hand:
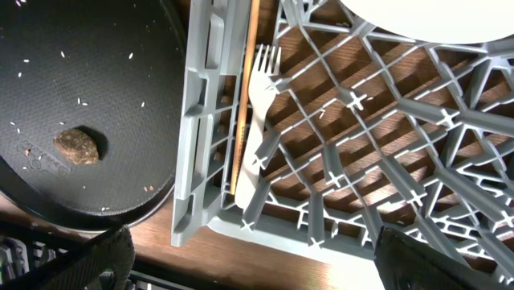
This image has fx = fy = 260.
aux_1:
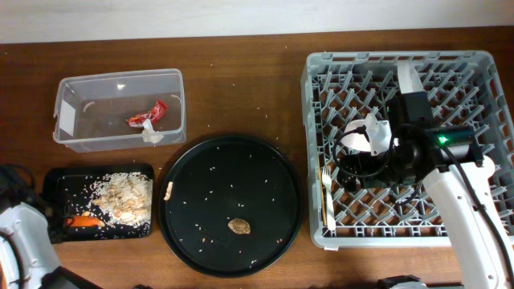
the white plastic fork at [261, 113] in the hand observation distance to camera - 241 millimeters
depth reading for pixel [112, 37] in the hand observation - 283 millimeters
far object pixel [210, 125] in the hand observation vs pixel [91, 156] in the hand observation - pixel [91, 156] in the hand observation
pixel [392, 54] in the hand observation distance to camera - 229 millimeters
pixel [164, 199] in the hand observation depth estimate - 301 millimeters
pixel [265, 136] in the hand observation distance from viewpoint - 260 millimeters
